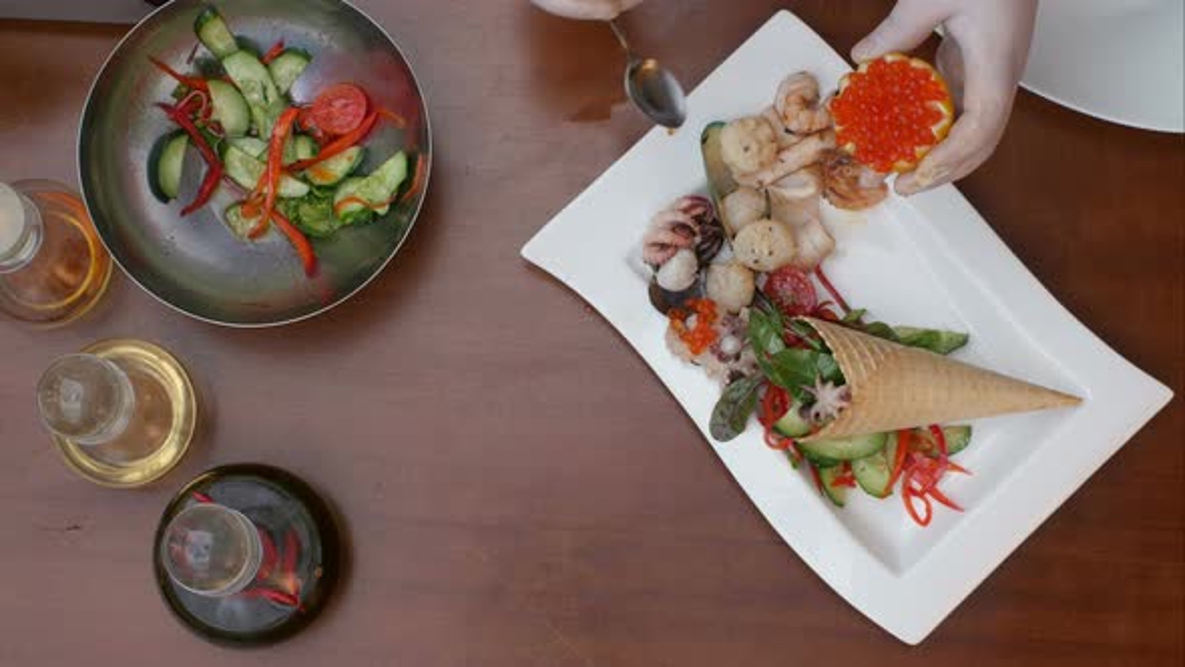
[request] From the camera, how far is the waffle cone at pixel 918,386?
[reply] 88.5 cm
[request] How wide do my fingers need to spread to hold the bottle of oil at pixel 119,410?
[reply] 8.3 cm
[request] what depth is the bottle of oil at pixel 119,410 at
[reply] 87.9 cm
